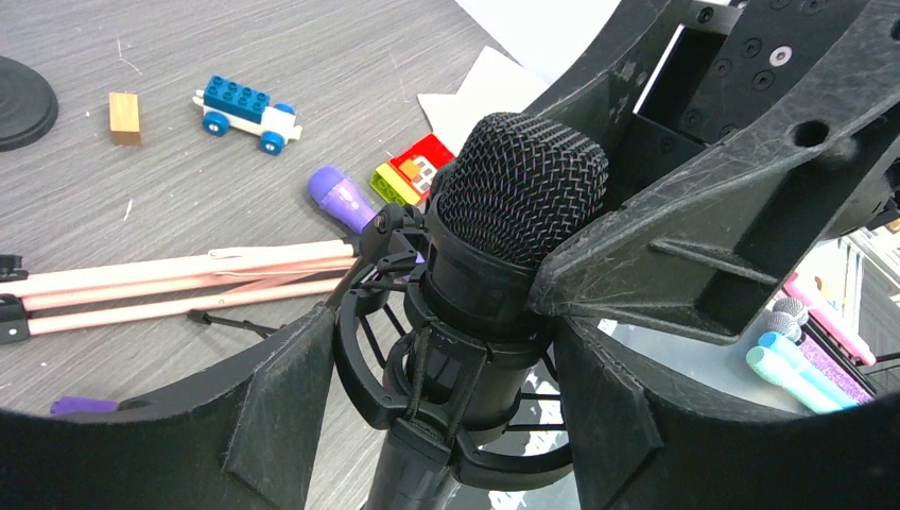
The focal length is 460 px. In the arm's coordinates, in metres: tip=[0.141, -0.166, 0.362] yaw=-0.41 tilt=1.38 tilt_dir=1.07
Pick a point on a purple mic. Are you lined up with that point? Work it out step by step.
Purple mic: pixel (335, 193)
Going straight down, the gripper lands at: (442, 312)
Error right in the picture: about -0.002 m
Error up in the picture: about 0.254 m
Picture right, in the arm's axes = (cos(yaw), sin(yaw)) = (cos(-0.41), sin(-0.41)) = (0.917, -0.399)
Picture up, in the arm's axes = (-sin(yaw), cos(yaw)) = (0.399, 0.917)
Move = error right * picture right + error up * picture up = -0.002 * (0.917, -0.399) + 0.254 * (0.399, 0.917) = (0.100, 0.234) m
Target = tip + move = (0.141, -0.166) + (0.100, 0.234) = (0.241, 0.068) m
Distance to move = sqrt(0.100^2 + 0.234^2) = 0.254 m
Lined up (within 0.02 m)? 0.254 >= 0.02, so no
